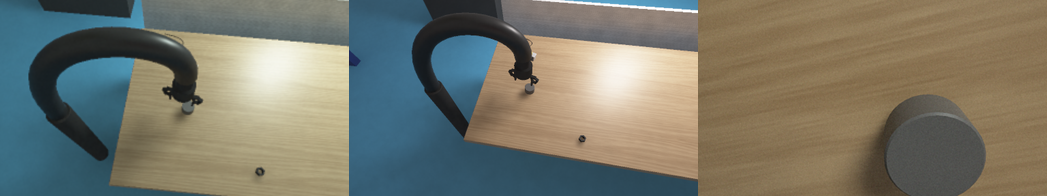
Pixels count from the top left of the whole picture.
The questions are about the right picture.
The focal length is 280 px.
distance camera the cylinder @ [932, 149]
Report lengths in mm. 130 mm
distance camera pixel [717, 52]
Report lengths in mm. 151 mm
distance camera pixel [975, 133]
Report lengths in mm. 127 mm
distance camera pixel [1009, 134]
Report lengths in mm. 159 mm
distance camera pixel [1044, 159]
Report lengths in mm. 163 mm
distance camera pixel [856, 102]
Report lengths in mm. 157 mm
